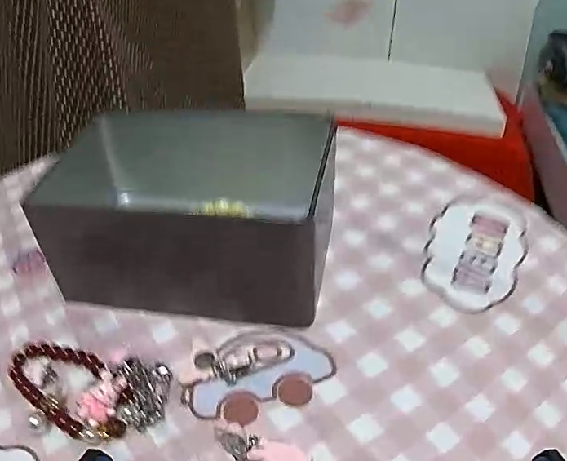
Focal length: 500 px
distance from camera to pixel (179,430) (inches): 8.0
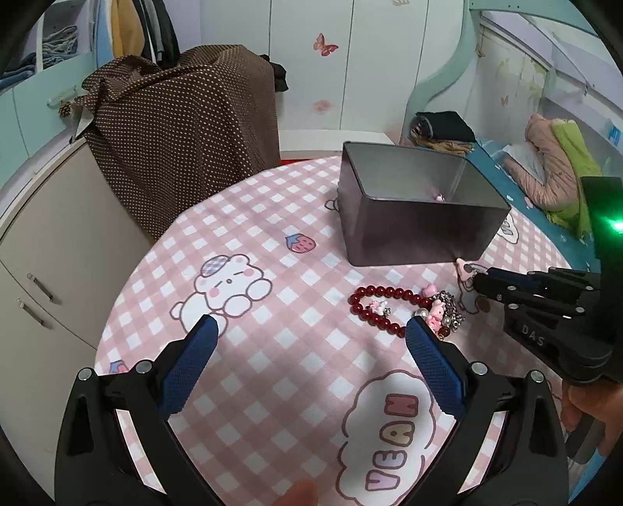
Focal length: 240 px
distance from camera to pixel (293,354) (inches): 5.7
